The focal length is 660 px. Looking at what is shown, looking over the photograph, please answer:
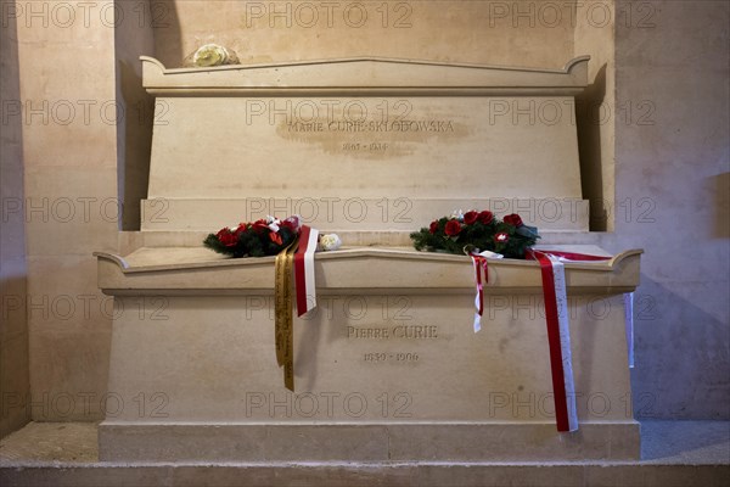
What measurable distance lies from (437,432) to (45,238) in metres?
2.99

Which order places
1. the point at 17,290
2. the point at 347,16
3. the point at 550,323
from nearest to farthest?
the point at 550,323
the point at 17,290
the point at 347,16

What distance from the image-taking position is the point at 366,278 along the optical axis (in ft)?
11.8

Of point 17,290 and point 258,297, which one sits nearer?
point 258,297

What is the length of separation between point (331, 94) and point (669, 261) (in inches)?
105

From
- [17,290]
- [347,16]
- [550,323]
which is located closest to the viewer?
[550,323]

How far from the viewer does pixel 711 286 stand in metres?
4.61

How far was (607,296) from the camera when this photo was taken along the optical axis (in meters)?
3.70

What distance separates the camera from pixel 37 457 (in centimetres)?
387

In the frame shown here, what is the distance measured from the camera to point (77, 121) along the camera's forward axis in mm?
4562

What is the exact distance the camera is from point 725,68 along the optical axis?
4602 mm

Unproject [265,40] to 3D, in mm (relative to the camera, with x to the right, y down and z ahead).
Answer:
(-836, -1708, 5551)

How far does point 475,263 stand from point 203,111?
2.36 meters

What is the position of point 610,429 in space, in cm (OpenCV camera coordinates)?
(136, 103, 366)

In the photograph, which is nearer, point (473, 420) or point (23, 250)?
point (473, 420)

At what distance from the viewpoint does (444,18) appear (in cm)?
555

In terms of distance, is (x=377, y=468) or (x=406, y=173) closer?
(x=377, y=468)

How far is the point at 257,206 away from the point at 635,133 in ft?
8.86

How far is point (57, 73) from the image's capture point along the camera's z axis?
15.0ft

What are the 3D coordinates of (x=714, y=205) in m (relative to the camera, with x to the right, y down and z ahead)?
(2.45, -0.27, 4.60)

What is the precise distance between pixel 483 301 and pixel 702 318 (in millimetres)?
1980

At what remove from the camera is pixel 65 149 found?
4.57 m

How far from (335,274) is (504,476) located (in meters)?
1.45
